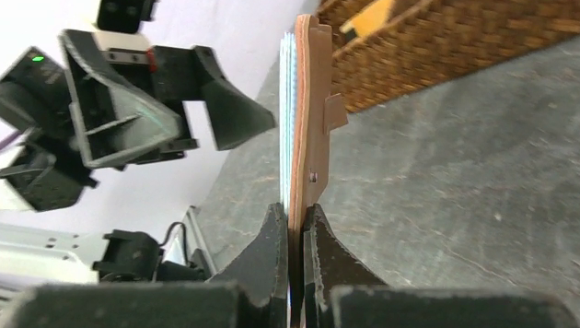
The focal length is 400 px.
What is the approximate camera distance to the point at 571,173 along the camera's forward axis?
20.9 cm

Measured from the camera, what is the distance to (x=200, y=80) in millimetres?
371

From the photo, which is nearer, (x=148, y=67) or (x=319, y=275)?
(x=319, y=275)

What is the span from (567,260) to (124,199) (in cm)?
81.2

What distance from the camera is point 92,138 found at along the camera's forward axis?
28.3 centimetres

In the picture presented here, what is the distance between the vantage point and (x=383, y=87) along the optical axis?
371mm

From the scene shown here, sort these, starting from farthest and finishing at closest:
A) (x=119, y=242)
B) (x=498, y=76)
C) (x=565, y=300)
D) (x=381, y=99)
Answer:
(x=119, y=242) > (x=381, y=99) > (x=498, y=76) > (x=565, y=300)

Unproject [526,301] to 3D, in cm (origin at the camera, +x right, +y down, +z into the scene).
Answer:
(2.0, 1.1, 3.2)

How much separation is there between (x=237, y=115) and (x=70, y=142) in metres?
0.170

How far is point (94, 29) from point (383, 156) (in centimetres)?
26.9

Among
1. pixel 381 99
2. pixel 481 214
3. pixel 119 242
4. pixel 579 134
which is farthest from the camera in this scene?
pixel 119 242

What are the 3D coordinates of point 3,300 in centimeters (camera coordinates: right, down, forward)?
(-55.0, 26.3, 77.4)

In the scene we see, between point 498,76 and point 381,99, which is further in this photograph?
point 381,99

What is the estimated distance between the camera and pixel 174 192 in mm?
876

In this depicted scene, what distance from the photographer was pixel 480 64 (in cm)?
29.2

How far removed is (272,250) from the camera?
97 millimetres

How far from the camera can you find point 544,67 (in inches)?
9.93

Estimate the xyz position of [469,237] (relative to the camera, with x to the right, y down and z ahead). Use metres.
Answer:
(0.114, 0.046, 0.248)

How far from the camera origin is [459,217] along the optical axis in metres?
0.261

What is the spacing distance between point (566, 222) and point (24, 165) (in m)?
0.455

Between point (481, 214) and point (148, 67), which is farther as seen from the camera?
point (148, 67)

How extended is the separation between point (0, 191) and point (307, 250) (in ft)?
1.426

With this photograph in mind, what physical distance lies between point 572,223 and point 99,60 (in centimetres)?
31.2
